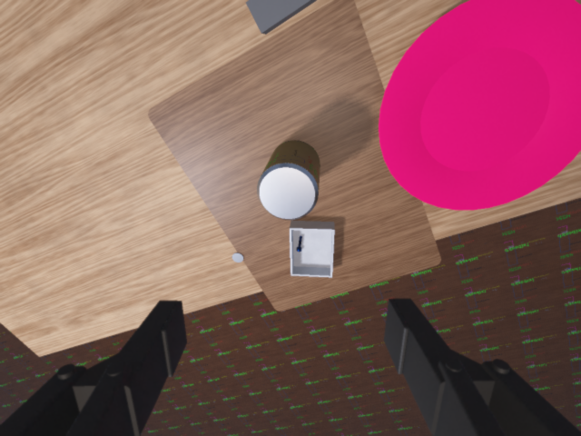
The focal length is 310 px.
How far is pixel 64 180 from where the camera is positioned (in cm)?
52.1

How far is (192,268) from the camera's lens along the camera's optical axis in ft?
1.910

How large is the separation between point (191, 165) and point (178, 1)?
0.211 m

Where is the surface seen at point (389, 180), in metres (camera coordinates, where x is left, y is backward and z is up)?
(-0.147, -0.463, 0.056)

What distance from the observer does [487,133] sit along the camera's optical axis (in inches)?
16.33

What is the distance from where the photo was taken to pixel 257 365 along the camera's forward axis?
1.997 metres

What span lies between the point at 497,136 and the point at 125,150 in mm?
532

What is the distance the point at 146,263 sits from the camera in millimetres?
589

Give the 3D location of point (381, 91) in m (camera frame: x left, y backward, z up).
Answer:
(-0.118, -0.407, 0.164)

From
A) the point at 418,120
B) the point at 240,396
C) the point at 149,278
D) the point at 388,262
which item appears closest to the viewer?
the point at 418,120

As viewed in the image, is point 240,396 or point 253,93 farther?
point 240,396

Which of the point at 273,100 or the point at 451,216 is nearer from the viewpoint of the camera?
the point at 273,100

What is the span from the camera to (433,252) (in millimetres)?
513

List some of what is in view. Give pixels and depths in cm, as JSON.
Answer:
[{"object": "coin", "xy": [237, 257], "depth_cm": 55.7}, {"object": "can", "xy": [290, 181], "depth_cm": 36.1}, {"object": "block", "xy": [275, 12], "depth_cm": 35.1}, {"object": "plate", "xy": [486, 104], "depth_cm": 39.8}, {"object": "tray", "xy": [311, 248], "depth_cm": 53.0}]

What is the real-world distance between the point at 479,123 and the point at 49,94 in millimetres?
601

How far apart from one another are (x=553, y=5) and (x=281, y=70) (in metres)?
0.304

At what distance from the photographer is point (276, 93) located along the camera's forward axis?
0.421m

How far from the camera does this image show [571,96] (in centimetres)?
37.9
